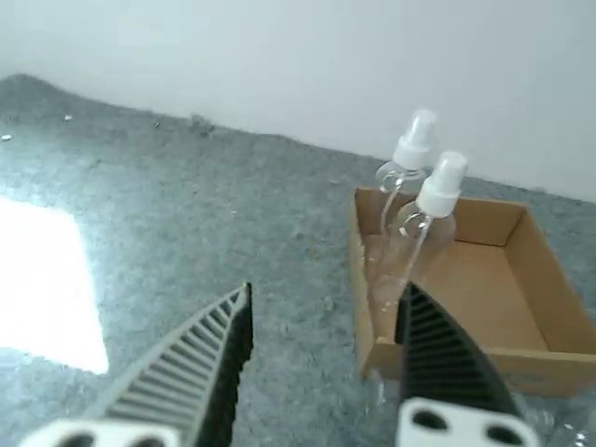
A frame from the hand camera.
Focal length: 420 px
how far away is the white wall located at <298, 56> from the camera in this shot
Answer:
46.1 centimetres
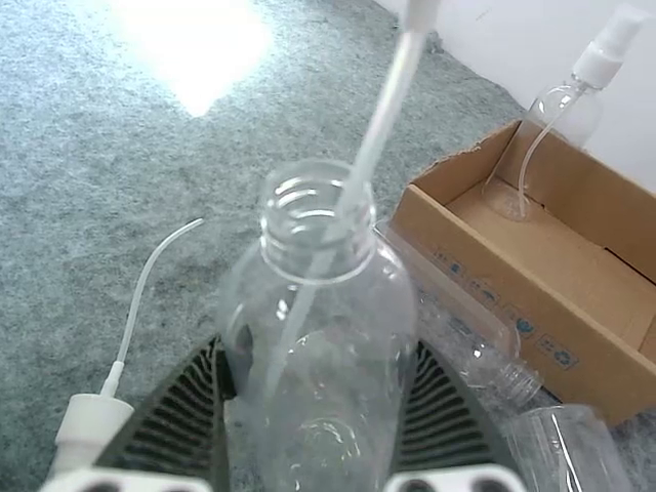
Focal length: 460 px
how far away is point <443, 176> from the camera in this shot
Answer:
28.5 centimetres
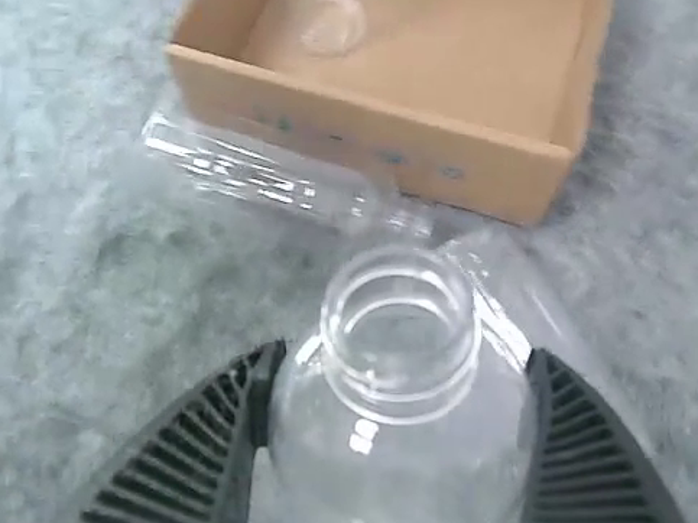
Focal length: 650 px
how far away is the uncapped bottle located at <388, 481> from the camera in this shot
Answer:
11.4 centimetres
